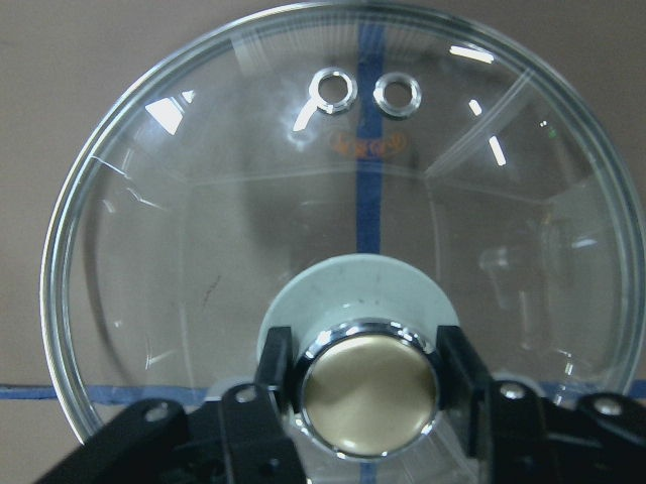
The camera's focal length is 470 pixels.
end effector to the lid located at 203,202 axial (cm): 4.4
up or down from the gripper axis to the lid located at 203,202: up
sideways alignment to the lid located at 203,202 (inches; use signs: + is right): -2.6
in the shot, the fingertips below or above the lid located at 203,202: below
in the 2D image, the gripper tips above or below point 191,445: above
